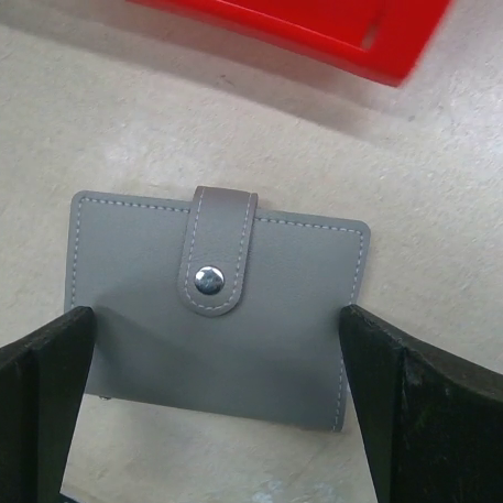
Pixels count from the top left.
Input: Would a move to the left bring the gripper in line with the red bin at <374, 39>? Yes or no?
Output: no
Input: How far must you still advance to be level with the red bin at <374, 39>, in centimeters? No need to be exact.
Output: 4
